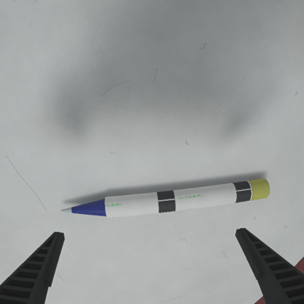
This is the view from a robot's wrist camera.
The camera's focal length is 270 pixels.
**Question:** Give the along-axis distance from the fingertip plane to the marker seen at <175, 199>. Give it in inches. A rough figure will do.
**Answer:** 2 in.

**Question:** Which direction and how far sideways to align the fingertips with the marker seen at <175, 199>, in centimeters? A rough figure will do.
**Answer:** Right by 2 cm.

